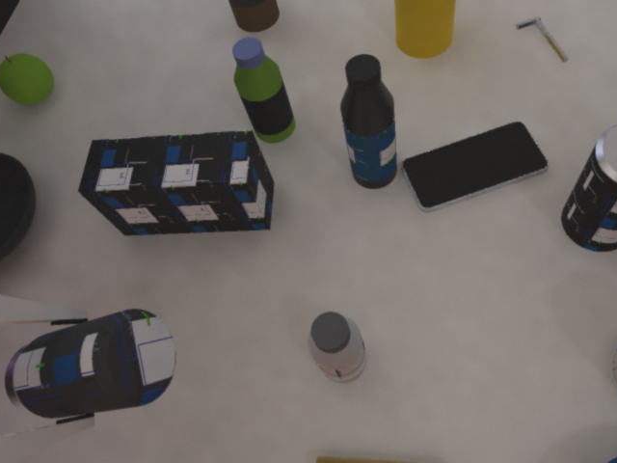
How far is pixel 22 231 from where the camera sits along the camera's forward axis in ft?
1.908

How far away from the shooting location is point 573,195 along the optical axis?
0.477 meters

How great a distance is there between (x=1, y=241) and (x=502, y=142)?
1.859 ft

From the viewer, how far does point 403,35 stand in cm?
63.1

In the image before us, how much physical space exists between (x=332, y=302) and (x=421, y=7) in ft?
1.105

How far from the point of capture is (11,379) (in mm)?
382

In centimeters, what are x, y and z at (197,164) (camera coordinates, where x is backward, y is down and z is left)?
(-50.9, -6.3, 10.4)

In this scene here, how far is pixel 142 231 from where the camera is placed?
1.932 ft

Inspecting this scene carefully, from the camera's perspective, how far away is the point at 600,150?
0.414m

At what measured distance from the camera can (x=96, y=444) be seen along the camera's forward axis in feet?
1.647

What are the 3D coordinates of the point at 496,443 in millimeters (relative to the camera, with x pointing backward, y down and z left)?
(-441, 178, -159)

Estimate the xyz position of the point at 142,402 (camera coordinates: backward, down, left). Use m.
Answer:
(-0.338, 0.106, 0.103)

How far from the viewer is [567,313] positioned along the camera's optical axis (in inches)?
18.84

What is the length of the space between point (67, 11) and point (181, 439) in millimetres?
641

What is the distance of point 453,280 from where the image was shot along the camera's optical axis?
513 millimetres

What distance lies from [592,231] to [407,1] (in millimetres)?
315
